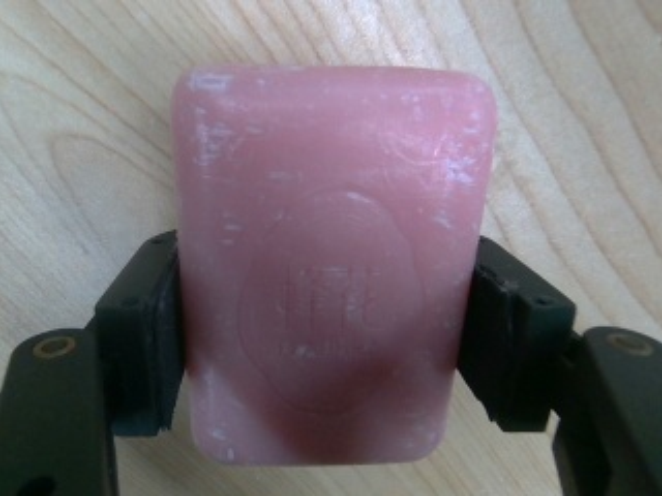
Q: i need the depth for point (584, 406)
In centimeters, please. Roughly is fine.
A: Approximately 7 centimeters.
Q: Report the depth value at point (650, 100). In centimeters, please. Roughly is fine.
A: Roughly 10 centimeters.
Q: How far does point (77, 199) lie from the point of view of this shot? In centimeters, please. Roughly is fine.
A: Roughly 9 centimeters.
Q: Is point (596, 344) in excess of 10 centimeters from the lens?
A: no
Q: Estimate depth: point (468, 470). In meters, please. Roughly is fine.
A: Depth: 0.13 meters.
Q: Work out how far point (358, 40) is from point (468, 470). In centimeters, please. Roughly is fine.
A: Best guess: 12 centimeters.
